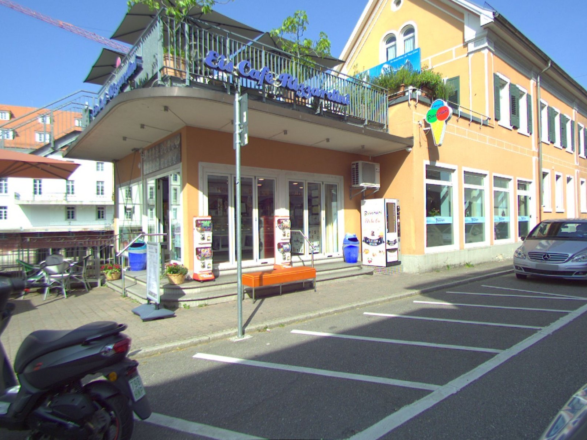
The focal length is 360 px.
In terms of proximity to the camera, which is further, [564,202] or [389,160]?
[564,202]

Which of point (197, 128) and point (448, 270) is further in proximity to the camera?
point (448, 270)

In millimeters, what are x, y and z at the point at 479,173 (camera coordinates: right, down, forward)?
(6574, -1573, 12888)

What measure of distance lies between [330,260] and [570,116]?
1890 centimetres

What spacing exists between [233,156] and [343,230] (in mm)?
3941

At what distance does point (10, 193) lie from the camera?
158 feet

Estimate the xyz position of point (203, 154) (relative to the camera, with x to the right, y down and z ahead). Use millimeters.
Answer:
(-1869, -1316, 7573)

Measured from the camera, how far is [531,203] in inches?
637

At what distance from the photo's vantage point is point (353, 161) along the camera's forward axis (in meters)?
10.2

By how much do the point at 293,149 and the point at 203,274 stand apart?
383 cm

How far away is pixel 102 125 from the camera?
25.4ft

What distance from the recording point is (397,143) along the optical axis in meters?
10.1

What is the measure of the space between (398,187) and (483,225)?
4891 millimetres

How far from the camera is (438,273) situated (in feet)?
32.7

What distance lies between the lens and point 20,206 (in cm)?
4846

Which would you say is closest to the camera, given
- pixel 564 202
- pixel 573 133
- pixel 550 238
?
pixel 550 238

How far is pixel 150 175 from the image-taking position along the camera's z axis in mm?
9080

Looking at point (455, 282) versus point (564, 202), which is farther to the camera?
point (564, 202)

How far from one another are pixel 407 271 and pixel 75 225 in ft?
174

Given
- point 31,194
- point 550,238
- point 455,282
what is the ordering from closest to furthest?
point 455,282
point 550,238
point 31,194

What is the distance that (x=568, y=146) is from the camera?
1963cm

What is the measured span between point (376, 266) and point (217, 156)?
209 inches

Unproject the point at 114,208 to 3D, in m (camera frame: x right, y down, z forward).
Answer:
(-5.83, -0.37, 11.84)
